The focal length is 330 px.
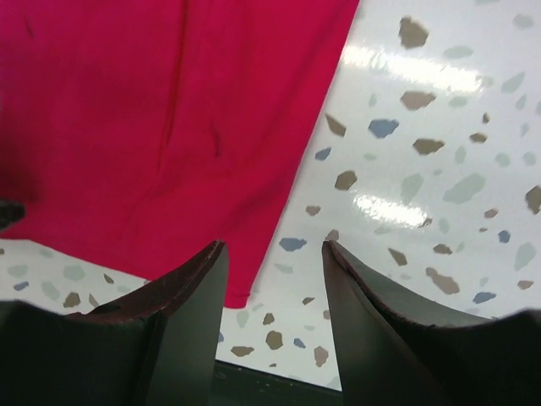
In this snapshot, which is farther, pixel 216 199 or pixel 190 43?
pixel 216 199

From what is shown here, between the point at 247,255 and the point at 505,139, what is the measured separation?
0.192 metres

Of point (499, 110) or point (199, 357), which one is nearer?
point (199, 357)

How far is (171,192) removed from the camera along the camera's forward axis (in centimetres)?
24.0

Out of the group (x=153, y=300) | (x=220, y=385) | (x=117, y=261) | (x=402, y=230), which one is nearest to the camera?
(x=153, y=300)

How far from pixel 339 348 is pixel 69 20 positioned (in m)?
0.248

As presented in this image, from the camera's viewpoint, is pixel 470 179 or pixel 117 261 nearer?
pixel 470 179

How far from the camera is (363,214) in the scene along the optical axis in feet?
0.773

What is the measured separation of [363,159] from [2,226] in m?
0.244

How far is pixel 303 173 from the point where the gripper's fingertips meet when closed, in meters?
0.094

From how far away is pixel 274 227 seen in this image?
24.4cm

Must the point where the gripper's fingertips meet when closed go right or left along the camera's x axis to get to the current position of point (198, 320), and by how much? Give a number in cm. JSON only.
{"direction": "left", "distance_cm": 2.1}

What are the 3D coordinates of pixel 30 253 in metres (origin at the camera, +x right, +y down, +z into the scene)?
(-0.205, 0.038, 0.273)

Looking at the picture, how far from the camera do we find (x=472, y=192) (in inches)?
8.81

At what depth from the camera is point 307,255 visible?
0.818 feet

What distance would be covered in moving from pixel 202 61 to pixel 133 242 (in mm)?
141

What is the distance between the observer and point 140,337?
2.23 inches

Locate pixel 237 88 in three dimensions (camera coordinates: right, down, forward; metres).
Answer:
(-0.025, -0.076, 0.209)

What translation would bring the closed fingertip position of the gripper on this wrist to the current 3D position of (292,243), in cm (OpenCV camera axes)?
(1.2, 0.8, 9.8)

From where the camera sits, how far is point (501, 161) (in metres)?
0.216

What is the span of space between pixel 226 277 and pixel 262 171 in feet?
0.336

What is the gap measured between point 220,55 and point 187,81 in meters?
0.028

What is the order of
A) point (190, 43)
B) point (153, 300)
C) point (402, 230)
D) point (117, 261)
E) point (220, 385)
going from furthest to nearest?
point (220, 385), point (117, 261), point (402, 230), point (190, 43), point (153, 300)

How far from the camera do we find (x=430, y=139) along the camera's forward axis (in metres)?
0.216

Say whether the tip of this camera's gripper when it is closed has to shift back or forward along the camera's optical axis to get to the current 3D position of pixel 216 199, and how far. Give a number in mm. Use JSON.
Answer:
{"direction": "forward", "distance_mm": 89}

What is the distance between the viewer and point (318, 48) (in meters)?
0.200

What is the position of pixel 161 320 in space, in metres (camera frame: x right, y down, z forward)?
(-0.023, 0.023, 0.067)
